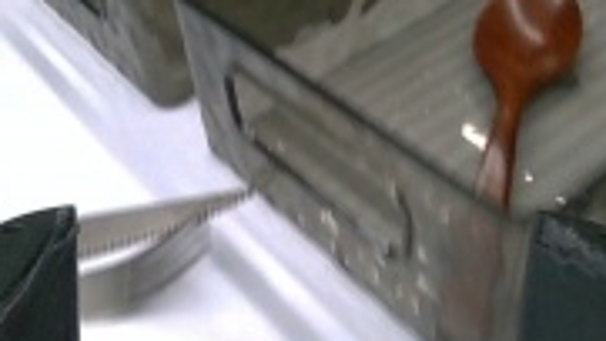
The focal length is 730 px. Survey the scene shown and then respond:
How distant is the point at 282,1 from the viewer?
0.286 m

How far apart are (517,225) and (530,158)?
0.390ft

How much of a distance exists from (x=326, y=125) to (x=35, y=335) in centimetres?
13.2

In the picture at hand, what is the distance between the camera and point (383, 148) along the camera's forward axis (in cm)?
18.1

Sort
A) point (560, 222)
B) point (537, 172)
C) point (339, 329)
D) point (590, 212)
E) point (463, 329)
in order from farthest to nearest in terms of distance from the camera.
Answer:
point (537, 172) → point (339, 329) → point (463, 329) → point (590, 212) → point (560, 222)

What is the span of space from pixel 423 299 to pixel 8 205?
0.559 feet

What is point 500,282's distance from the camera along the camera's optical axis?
18.0 cm

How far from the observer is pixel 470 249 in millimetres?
178

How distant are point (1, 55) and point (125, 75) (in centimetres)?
8.0

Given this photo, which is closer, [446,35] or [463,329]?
[463,329]

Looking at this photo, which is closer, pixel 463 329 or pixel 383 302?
pixel 463 329

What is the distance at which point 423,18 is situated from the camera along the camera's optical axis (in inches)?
13.61

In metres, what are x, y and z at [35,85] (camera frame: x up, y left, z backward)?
(0.041, 0.129, -0.340)

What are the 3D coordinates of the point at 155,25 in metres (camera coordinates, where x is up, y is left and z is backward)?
(0.058, 0.060, -0.290)

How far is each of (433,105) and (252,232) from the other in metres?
0.094

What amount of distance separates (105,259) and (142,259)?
1.7cm

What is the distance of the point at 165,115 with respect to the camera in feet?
1.028

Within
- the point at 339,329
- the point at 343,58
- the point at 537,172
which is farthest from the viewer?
the point at 343,58

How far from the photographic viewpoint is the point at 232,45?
22.0cm

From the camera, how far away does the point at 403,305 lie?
220 mm

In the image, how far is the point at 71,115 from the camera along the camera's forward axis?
1.050 ft

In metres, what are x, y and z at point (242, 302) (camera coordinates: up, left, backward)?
(-0.044, 0.020, -0.239)
